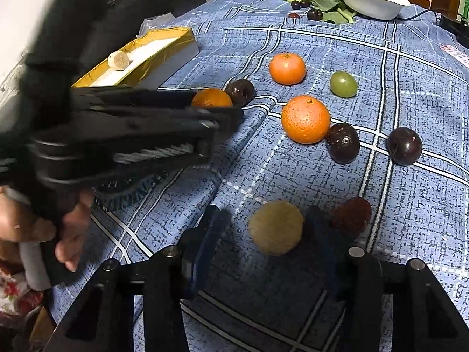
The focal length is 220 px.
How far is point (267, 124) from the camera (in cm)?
17.7
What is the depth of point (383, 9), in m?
0.268
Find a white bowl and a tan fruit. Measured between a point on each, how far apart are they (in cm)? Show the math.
White bowl: at (384, 6), depth ≈ 25.9 cm
Tan fruit: at (275, 226), depth ≈ 10.9 cm
Gap in the image plane ≈ 35.5 cm
Depth gap = 25.9 - 10.9 = 15.0 cm
Total distance = √(gap in the image plane² + depth gap²) = √(35.5² + 15.0²) = 38.5 cm
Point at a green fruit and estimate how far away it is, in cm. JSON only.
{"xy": [343, 83], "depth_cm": 17.7}
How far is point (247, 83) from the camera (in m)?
0.188
